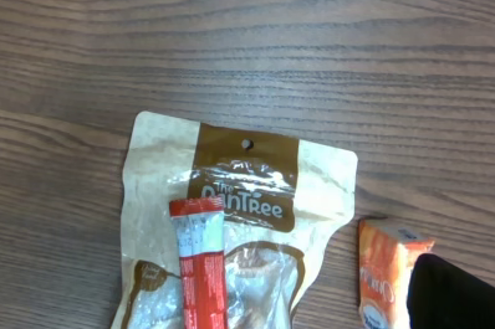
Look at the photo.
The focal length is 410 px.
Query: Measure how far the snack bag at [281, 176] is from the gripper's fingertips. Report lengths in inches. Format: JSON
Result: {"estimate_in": 7.1}
